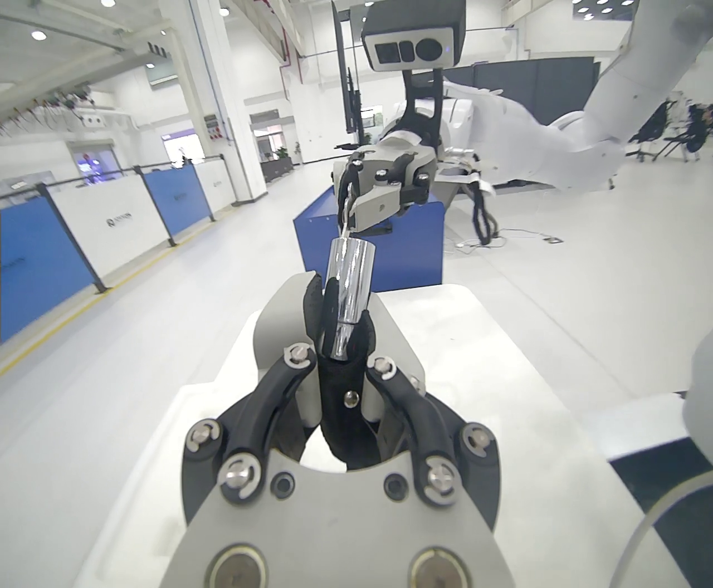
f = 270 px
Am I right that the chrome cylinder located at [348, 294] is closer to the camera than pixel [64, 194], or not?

yep

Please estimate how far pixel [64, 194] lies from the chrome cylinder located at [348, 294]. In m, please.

4.09 m

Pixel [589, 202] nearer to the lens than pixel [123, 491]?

nope

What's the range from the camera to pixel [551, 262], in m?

1.97 m

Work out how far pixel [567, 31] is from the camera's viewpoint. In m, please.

4.44 m

